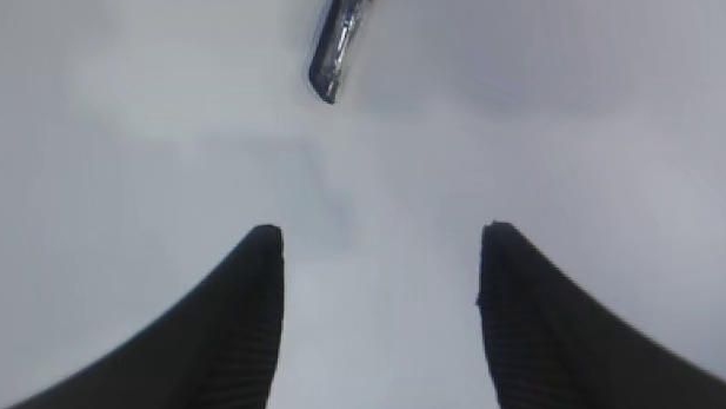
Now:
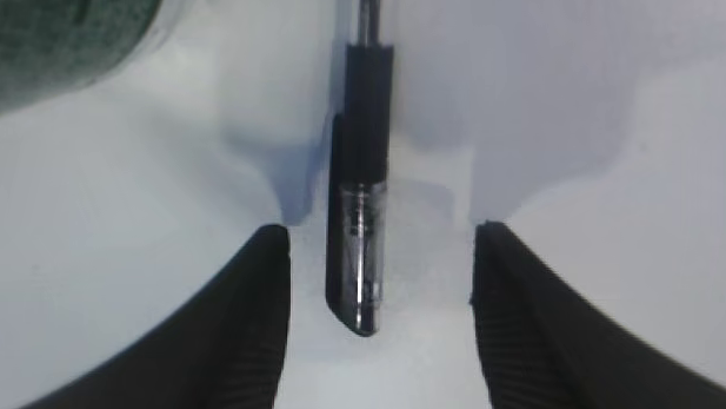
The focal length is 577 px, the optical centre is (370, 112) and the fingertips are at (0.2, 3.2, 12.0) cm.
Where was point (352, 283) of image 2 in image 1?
[332, 61]
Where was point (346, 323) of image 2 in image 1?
[318, 90]
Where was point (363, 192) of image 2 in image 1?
[359, 1]
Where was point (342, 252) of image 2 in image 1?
[330, 40]
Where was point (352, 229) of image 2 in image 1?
[345, 23]
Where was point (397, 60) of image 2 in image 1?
out of view
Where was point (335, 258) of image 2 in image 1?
[323, 45]
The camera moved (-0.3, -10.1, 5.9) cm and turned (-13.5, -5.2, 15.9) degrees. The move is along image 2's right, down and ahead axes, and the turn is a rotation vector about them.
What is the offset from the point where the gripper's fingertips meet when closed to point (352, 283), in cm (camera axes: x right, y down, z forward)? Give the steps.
Match in image 1: (332, 61)
Lens distortion: small
Without the rotation = (332, 61) rotated by (13.5, 5.2, -15.9) degrees = (351, -74)
Disparity in y = -74 - 283 = -357 px
Pixels from centre = -74 - 112 = -186 px
Depth = (focal length × move down - pixels from centre × move ahead) / disparity = (577 × (-10.1) - (-186) × 5.9) / (-357) = (-5827.7 - (-1097.4)) / (-357) = -4730.3 / (-357) = 13.3 cm
Right of the camera = (x - centre x) × depth / focal length = (352 - 370) × 13.3 / 577 = -0.4 cm
Down from the camera = (y - centre y) × depth / focal length = (283 - 112) × 13.3 / 577 = 3.9 cm
From the fingertips = (right, down, depth) - fingertips = (-0.4, 3.9, 13.3) - (0.2, 3.2, 12.0) = (-0.6, 0.7, 1.3) cm
If I closed now, would that point be between the fingertips? maybe
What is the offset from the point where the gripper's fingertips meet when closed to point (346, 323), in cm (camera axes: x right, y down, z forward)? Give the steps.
Match in image 1: (318, 90)
Lens distortion: small
Without the rotation = (318, 90) rotated by (13.5, 5.2, -15.9) degrees = (346, -39)
Disparity in y = -39 - 323 = -362 px
Pixels from centre = -39 - 112 = -151 px
Depth = (focal length × move down - pixels from centre × move ahead) / disparity = (577 × (-10.1) - (-151) × 5.9) / (-362) = (-5827.7 - (-890.9)) / (-362) = -4936.8 / (-362) = 13.6 cm
Right of the camera = (x - centre x) × depth / focal length = (346 - 370) × 13.6 / 577 = -0.6 cm
Down from the camera = (y - centre y) × depth / focal length = (323 - 112) × 13.6 / 577 = 5.0 cm
From the fingertips = (right, down, depth) - fingertips = (-0.6, 5.0, 13.6) - (0.2, 3.2, 12.0) = (-0.8, 1.8, 1.6) cm
If I closed now, would that point be between the fingertips? no
